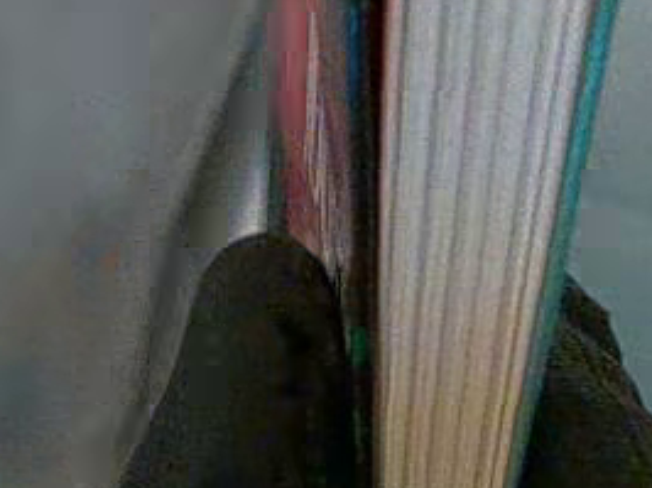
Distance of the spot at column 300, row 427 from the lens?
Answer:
Maybe 0.067 m.
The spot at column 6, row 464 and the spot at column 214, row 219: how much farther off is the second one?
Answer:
Looks like 0.036 m.
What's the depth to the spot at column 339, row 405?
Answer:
It's roughly 0.070 m from the lens.
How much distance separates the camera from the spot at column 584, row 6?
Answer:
Approximately 0.056 m.
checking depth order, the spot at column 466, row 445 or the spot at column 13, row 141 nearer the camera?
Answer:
The spot at column 466, row 445 is nearer.
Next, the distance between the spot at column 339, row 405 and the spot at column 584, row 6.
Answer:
0.031 m or so.
